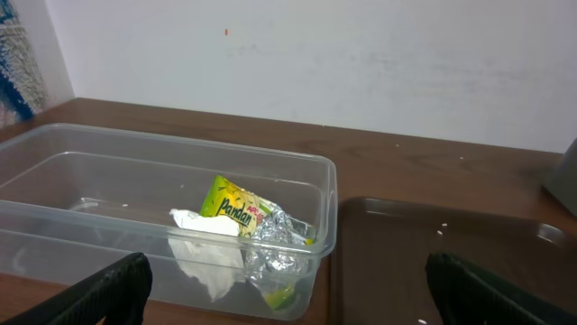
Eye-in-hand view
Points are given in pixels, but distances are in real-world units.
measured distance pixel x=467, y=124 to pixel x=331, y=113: 27.1 cm
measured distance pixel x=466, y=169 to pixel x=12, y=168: 61.8 cm
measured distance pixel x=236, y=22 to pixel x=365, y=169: 35.4 cm
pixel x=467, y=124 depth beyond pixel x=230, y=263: 36.2 cm
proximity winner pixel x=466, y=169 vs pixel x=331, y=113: pixel x=466, y=169
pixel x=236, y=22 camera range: 53.8 cm
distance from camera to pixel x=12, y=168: 28.4 cm
